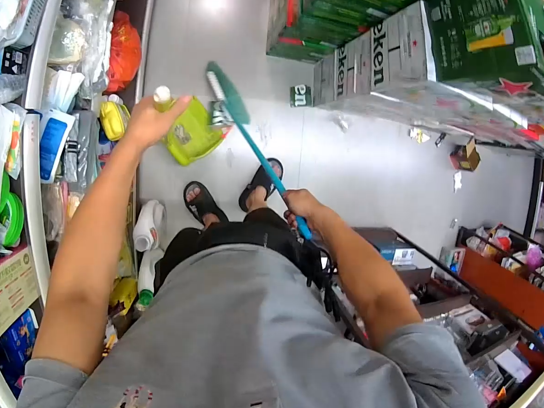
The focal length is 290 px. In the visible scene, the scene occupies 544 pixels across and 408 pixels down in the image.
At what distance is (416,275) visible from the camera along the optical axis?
123.8 cm

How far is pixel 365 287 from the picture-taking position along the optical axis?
1.298 ft

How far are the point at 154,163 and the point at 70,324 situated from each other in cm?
109.6

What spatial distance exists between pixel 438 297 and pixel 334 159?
2.826ft

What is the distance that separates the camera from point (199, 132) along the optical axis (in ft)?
4.01

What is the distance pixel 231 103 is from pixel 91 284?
110.6 cm

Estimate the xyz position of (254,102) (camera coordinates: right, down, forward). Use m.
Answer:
(-0.071, -0.475, 1.282)

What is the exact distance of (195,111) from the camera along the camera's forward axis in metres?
1.21

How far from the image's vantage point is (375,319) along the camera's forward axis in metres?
0.36

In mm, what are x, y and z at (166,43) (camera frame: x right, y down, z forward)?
(-460, -744, 1096)

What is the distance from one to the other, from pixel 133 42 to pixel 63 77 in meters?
0.45

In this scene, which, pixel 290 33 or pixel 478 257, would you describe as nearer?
pixel 290 33

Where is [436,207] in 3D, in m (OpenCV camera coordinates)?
(1.157, 0.029, 1.756)

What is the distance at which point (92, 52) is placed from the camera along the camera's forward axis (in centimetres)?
58.4

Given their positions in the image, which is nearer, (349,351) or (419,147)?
(349,351)

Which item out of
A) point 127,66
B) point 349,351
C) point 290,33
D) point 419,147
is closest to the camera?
point 349,351

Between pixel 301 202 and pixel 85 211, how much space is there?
40.1 cm

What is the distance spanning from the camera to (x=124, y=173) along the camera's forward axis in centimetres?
35.1

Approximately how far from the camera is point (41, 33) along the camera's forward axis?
13.98 inches

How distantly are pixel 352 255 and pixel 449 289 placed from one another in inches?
40.30

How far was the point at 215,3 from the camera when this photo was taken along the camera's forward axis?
1099mm

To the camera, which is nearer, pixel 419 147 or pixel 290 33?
pixel 290 33

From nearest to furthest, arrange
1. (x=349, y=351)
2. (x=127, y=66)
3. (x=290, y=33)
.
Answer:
(x=349, y=351), (x=127, y=66), (x=290, y=33)
